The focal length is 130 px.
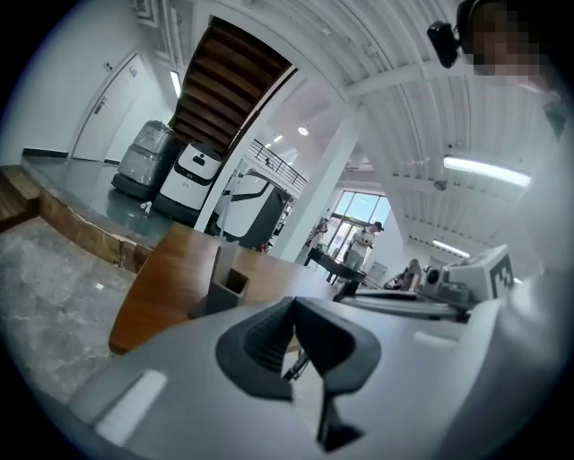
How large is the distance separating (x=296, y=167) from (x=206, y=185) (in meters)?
4.750

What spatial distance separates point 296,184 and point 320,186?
4.868m

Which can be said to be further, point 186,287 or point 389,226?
point 389,226

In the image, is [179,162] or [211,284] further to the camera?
[179,162]

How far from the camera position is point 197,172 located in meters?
1.387

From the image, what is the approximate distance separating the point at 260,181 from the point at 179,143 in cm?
143.9

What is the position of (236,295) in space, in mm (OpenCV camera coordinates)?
(-84, 104, 197)

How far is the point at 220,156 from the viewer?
1.521 meters

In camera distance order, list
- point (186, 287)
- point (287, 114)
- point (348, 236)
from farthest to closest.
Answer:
point (348, 236) → point (287, 114) → point (186, 287)

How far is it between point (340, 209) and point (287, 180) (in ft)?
10.479

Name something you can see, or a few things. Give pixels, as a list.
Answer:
- pen holder (224, 286)

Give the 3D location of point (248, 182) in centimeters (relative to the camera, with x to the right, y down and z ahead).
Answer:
(-44.7, -53.6, 144.1)

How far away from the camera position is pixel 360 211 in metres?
6.073

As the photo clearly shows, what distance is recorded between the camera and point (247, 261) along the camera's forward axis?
572 mm

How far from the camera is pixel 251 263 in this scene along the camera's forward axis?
57.6 centimetres

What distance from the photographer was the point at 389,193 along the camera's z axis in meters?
2.498

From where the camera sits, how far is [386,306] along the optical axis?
0.080m

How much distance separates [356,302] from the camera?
0.093m
